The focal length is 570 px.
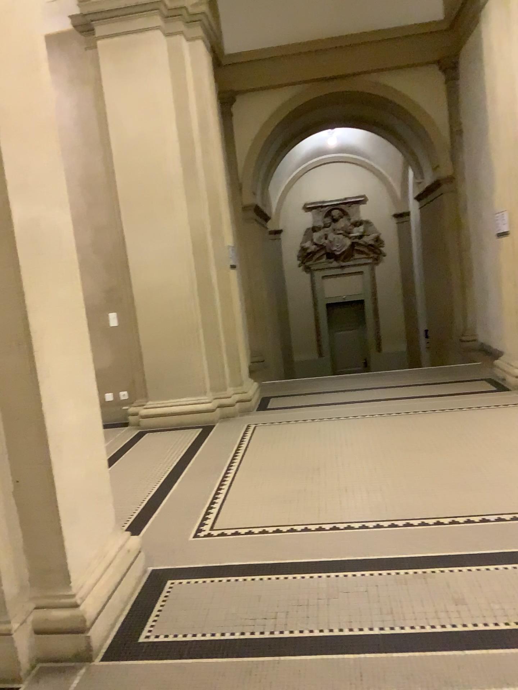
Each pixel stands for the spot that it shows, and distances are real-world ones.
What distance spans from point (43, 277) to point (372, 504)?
89.8 inches

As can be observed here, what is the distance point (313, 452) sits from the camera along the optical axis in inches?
181

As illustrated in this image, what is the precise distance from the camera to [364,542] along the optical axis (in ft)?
9.83

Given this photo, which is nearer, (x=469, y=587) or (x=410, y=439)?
(x=469, y=587)

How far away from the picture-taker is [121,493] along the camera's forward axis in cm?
409

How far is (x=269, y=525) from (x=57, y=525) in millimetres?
1375

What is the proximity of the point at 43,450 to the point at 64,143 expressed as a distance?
139 cm

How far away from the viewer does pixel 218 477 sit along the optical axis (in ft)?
13.9

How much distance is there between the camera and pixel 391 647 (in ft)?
7.10

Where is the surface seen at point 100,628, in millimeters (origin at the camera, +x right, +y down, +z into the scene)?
(-642, 1182, 2330)

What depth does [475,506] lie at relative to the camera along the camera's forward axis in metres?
3.24

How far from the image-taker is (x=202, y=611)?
252 cm

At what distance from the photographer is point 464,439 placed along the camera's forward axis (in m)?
4.42

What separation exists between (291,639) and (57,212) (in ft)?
6.56

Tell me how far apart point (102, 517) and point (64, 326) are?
0.92 meters

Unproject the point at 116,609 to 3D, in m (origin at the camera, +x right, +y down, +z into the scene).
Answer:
(-0.62, 1.18, 2.49)

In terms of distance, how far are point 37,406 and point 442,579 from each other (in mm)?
1903

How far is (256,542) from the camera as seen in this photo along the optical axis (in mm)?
3141

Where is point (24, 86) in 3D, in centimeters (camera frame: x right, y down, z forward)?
(-91, -98, 224)
